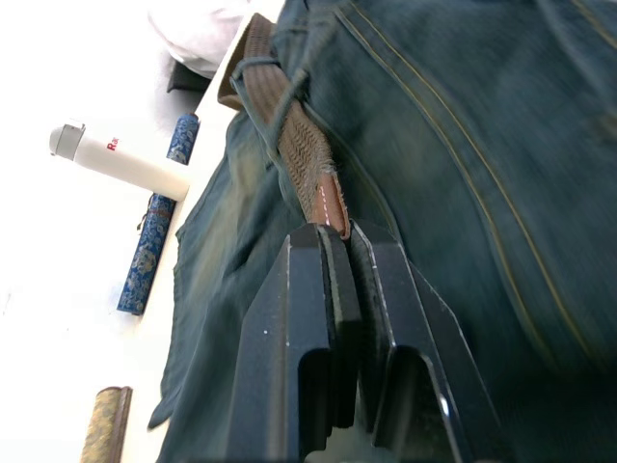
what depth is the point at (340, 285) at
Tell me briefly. The point at (340, 285) has a depth from the camera of 68 mm.
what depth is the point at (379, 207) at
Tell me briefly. The point at (379, 207) has a depth from the camera of 121 mm.
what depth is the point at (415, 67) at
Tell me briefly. The point at (415, 67) has a depth from the camera of 121 mm.
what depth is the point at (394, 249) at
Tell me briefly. The point at (394, 249) has a depth from the camera of 73 mm.
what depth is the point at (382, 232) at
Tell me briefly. The point at (382, 232) has a depth from the camera of 80 mm.
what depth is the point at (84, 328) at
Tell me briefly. The point at (84, 328) has a depth from the camera of 612 mm.
